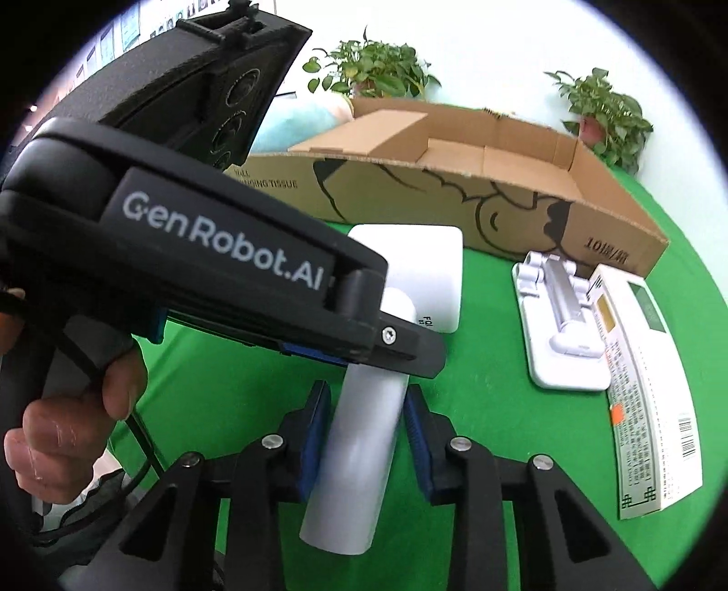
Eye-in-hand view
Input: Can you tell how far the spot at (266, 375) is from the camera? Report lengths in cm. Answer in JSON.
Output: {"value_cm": 15.7}
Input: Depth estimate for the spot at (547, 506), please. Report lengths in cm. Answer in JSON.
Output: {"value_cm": 4.7}
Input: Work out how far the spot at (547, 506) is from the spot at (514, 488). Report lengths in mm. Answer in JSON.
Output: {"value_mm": 16}
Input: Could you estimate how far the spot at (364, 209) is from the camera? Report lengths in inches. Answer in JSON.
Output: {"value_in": 9.0}
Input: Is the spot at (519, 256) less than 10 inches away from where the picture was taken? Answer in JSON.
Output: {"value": true}
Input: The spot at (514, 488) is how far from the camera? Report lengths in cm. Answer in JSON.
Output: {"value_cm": 6.2}
